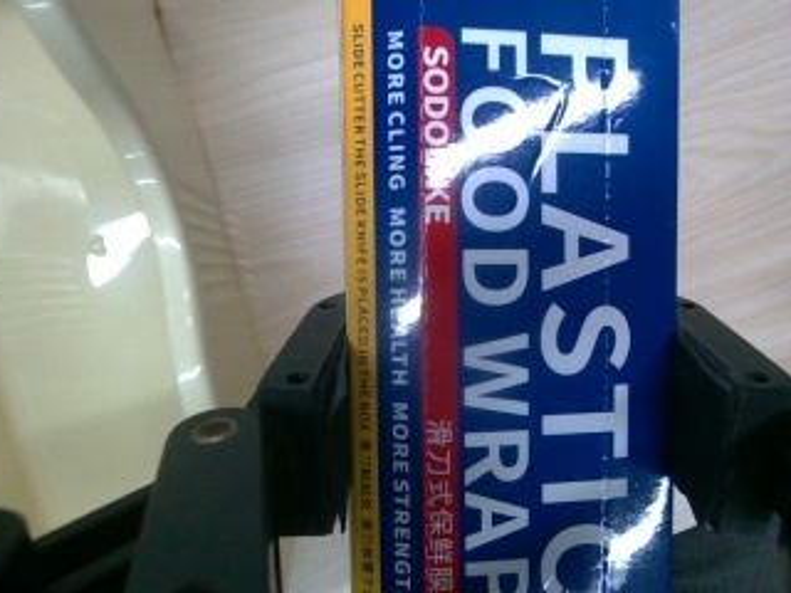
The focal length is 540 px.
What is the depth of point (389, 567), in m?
0.08
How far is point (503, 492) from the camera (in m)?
0.08
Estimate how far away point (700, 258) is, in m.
0.37
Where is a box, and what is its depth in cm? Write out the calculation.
Position in the image: (510, 95)
Edge pixels: (349, 296), (673, 296)
Size in the image = 673 - 349 = 324 px
True size ~ 5.2 cm
Distance from the camera = focal length * true size / size in the image = 540 * 5.2 / 324 = 8.7 cm
